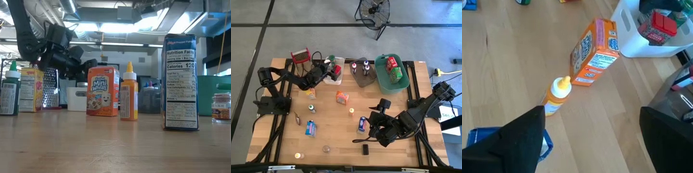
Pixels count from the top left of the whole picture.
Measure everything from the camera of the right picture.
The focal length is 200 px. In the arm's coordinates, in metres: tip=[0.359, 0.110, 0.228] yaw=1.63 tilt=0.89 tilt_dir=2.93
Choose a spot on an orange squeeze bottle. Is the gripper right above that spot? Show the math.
Orange squeeze bottle: at (557, 93)
Going straight down, the gripper lands at: (548, 150)
Error right in the image ≈ 0.013 m
Error up in the image ≈ 0.081 m
Image right, in the arm's axes = (cos(yaw), sin(yaw)) = (cos(1.63), sin(1.63)) = (-0.059, 0.998)
Image up, in the arm's axes = (-sin(yaw), cos(yaw)) = (-0.998, -0.059)
Move = error right × image right + error up × image up = 0.013 × (-0.059, 0.998) + 0.081 × (-0.998, -0.059) = (-0.082, 0.008) m
Goal = tip + move = (0.359, 0.110) + (-0.082, 0.008) = (0.277, 0.118) m
Length of the move = √((-0.082)² + 0.008²) = 0.082 m
Lined up (within 0.02 m)? 0.082 ≥ 0.02, so no
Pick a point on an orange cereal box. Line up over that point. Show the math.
Orange cereal box: at (594, 52)
Going straight down, the gripper lands at: (548, 150)
Error right in the image ≈ 0.064 m
Error up in the image ≈ 0.149 m
Image right, in the arm's axes = (cos(yaw), sin(yaw)) = (cos(1.63), sin(1.63)) = (-0.059, 0.998)
Image up, in the arm's axes = (-sin(yaw), cos(yaw)) = (-0.998, -0.059)
Move = error right × image right + error up × image up = 0.064 × (-0.059, 0.998) + 0.149 × (-0.998, -0.059) = (-0.152, 0.055) m
Goal = tip + move = (0.359, 0.110) + (-0.152, 0.055) = (0.207, 0.165) m
Length of the move = √((-0.152)² + 0.055²) = 0.162 m
Already lined up (within 0.02 m)? 0.162 ≥ 0.02, so no
